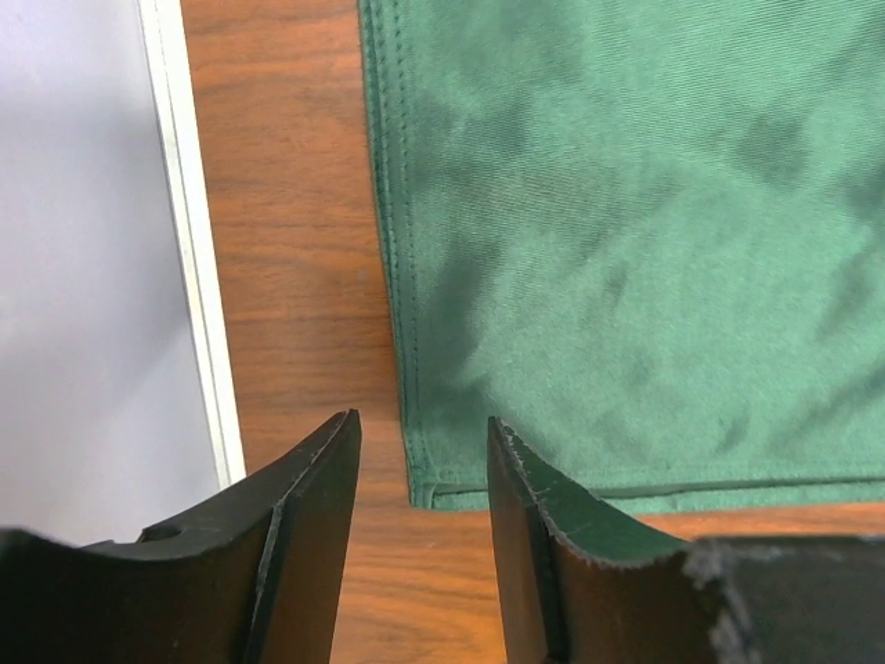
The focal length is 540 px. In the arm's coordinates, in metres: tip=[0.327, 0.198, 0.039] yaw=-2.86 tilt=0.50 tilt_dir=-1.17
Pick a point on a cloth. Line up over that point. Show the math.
Cloth: pixel (631, 192)
Where the gripper would land: (430, 384)
Error right in the picture ≈ 0.057 m
Error up in the picture ≈ 0.061 m
Picture right, in the arm's axes = (cos(yaw), sin(yaw)) = (cos(-2.86), sin(-2.86)) = (-0.961, -0.278)
Picture up, in the arm's axes = (-sin(yaw), cos(yaw)) = (0.278, -0.961)
Move = error right × picture right + error up × picture up = 0.057 × (-0.961, -0.278) + 0.061 × (0.278, -0.961) = (-0.038, -0.074) m
New position = tip + move = (0.327, 0.198) + (-0.038, -0.074) = (0.289, 0.124) m
Distance to move = √((-0.038)² + (-0.074)²) = 0.083 m
Lined up to begin with (within 0.02 m)? 0.083 ≥ 0.02, so no
